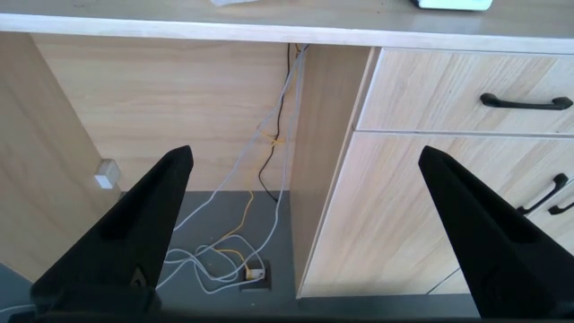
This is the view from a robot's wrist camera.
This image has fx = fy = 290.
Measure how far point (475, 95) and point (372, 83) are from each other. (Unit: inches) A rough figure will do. 5 inches
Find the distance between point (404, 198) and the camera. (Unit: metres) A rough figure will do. 0.55 metres
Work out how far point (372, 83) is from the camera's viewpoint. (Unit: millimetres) 356 millimetres
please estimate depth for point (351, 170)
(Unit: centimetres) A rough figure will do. 48 centimetres
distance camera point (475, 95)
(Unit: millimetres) 374 millimetres
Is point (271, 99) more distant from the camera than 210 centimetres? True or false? False
